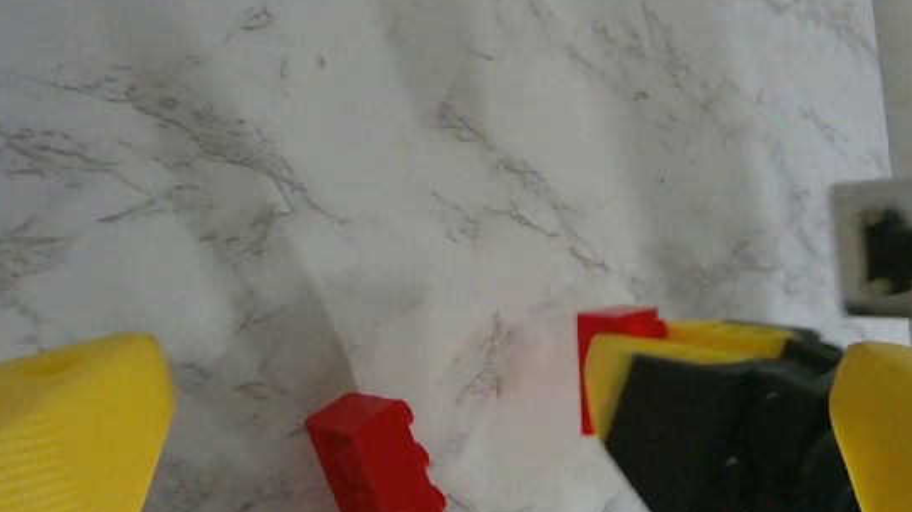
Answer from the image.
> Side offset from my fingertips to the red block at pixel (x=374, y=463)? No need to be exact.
Should be 4 cm to the left.
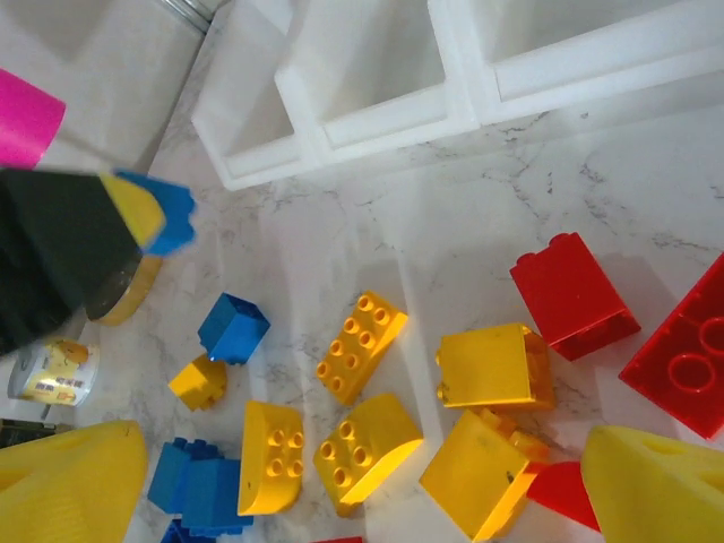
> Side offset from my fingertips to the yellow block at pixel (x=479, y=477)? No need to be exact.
Should be 4 cm to the right.
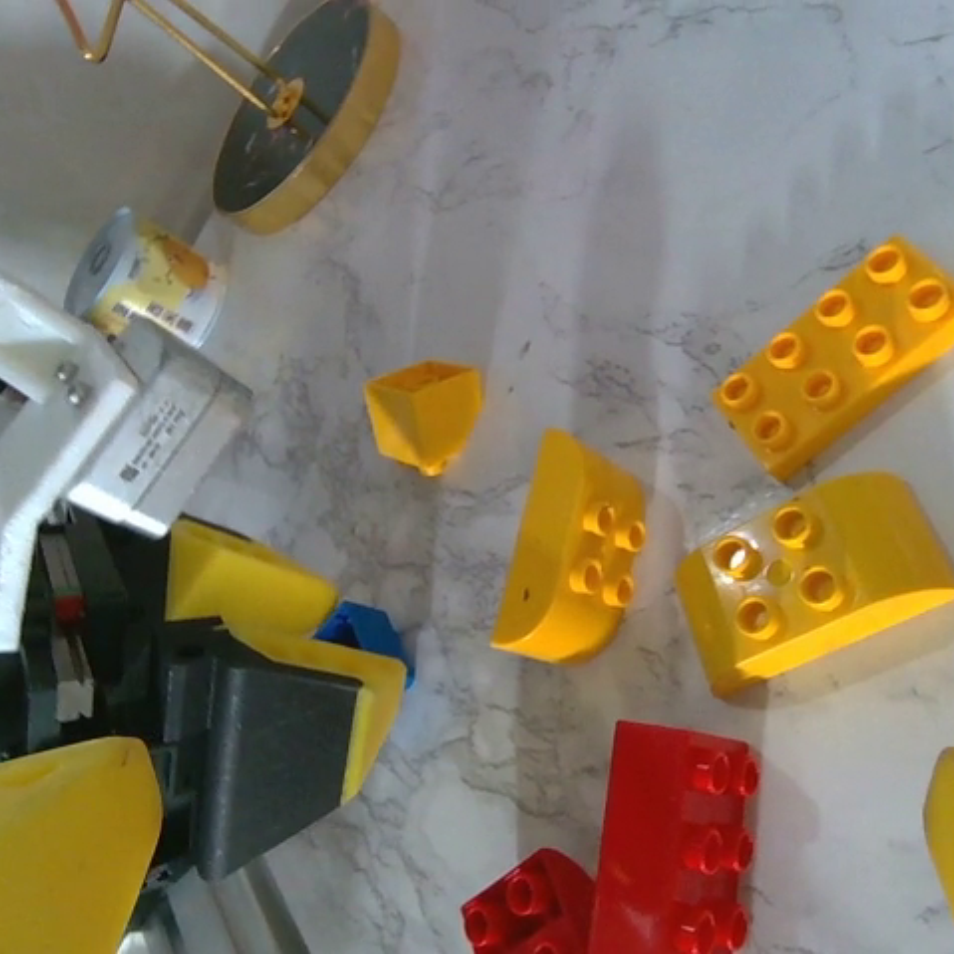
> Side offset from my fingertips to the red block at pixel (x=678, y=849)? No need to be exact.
Should be 3 cm to the right.
